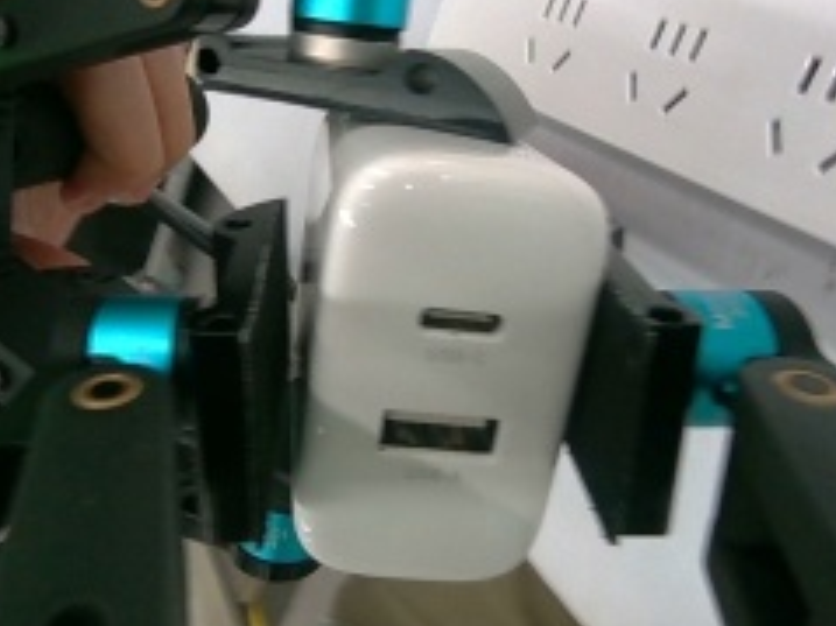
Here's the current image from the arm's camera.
For the charger block, the width is 2.4 centimetres.
Between the charger block and the long white power strip, the object deeper in the scene is the long white power strip.
